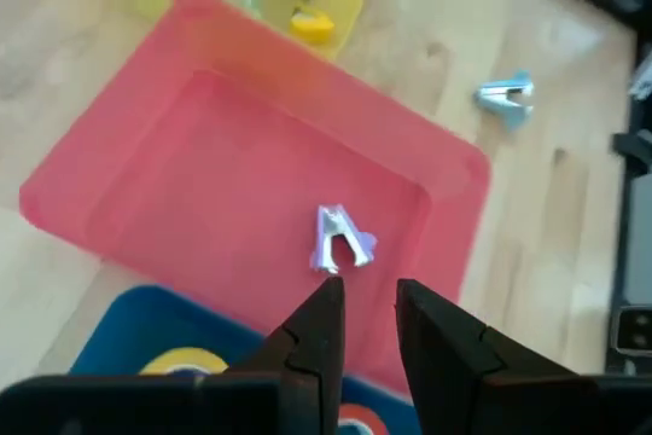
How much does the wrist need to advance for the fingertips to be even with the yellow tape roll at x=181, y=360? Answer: Looks like 3.7 inches.
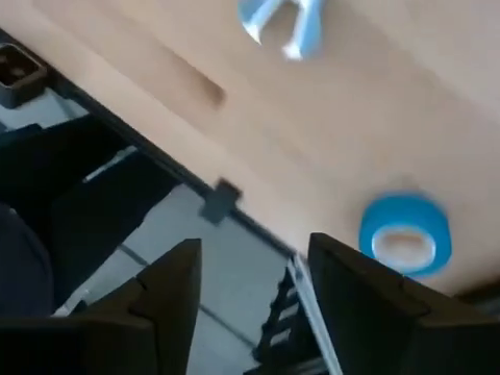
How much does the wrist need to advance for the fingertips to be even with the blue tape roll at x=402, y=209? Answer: Looks like 5.0 inches.
